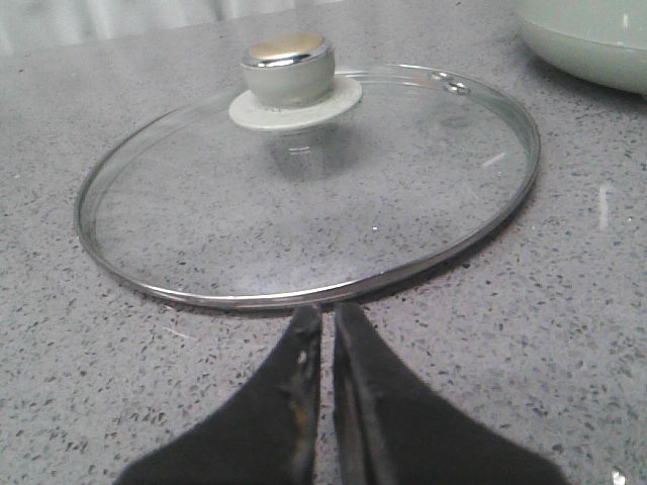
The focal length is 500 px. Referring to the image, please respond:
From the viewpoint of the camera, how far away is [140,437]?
15.6 centimetres

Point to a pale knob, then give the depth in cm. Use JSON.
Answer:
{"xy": [290, 68], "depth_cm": 23.4}

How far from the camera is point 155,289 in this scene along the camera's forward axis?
0.684ft

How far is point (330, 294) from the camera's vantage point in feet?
0.627

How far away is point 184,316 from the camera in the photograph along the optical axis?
196 mm

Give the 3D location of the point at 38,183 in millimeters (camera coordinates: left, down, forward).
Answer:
(177, -24, 312)

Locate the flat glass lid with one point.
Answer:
[303, 183]

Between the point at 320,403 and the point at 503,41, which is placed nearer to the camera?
the point at 320,403

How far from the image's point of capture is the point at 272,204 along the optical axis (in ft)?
0.829

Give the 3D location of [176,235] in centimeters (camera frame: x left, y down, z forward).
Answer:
(7.2, 0.7, 24.3)

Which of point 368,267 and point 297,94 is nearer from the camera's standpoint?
point 368,267

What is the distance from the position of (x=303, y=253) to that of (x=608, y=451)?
0.421 ft

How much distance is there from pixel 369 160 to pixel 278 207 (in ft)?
0.199

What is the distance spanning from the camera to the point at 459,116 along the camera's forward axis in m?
0.302

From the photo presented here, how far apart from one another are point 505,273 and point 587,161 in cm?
9.2

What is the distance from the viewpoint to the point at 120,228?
0.838 feet

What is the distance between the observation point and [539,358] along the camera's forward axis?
157mm

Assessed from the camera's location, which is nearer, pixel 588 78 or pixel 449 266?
pixel 449 266

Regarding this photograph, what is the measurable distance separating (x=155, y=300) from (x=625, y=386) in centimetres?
16.9
